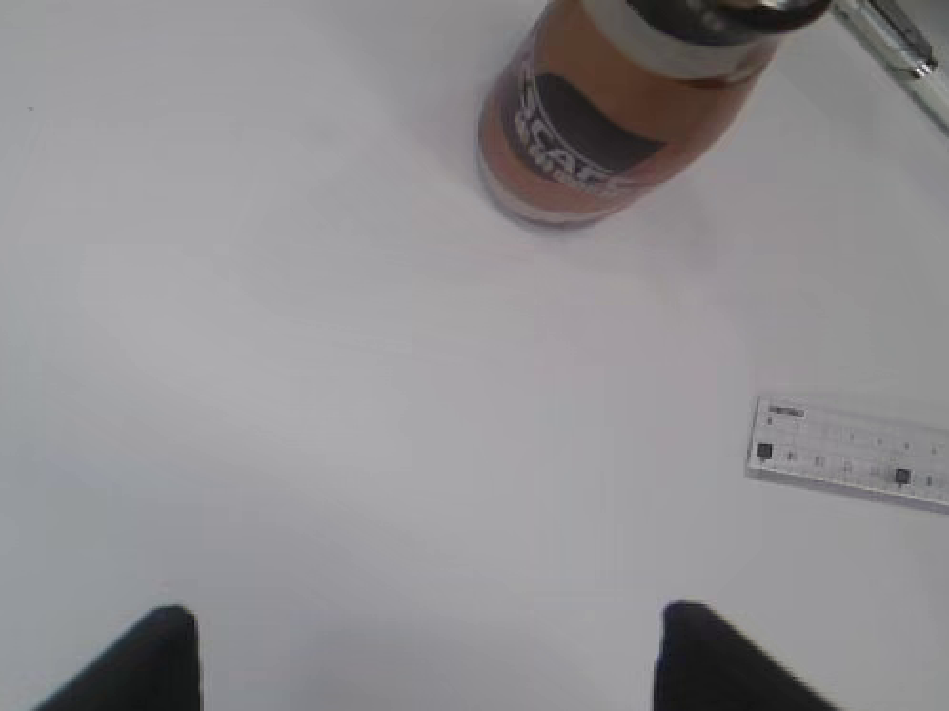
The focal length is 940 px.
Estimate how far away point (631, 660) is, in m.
0.32
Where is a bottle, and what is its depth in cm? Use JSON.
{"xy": [616, 90], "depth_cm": 21.9}
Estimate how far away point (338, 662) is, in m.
0.30
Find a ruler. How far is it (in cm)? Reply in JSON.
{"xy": [803, 443], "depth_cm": 33.0}
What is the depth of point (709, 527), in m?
0.32
